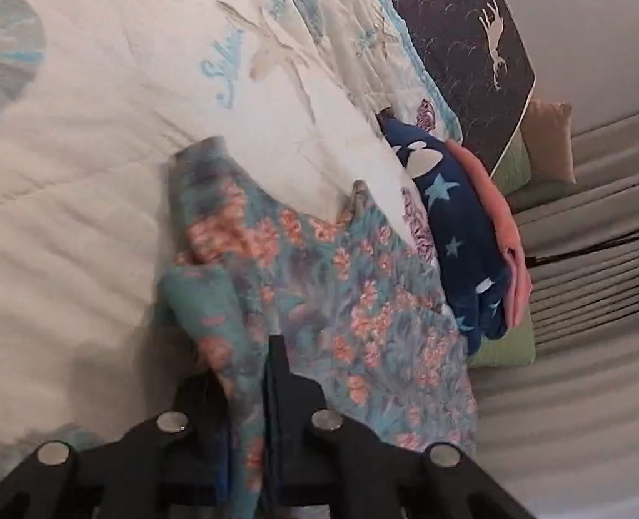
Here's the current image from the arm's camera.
Tell me whether the spot at pixel (76, 144) is closer to the camera than the spot at pixel (260, 20). Answer: Yes
Figure out whether the spot at pixel (282, 82) or the spot at pixel (219, 108) is nearer the camera. Answer: The spot at pixel (219, 108)
Of the spot at pixel (199, 302) and the spot at pixel (435, 37), which sits deeper in the scene? Answer: The spot at pixel (435, 37)
distance from camera to the spot at pixel (130, 416)? Answer: Approx. 9.6 centimeters
What's the as-the-crow-flies distance from the spot at pixel (76, 144) to the spot at pixel (282, 82)? Answer: Approx. 16.4 centimeters
Length of the straight line joining the spot at pixel (219, 108) and the spot at pixel (260, 20)? Answer: Approx. 13.0 centimeters
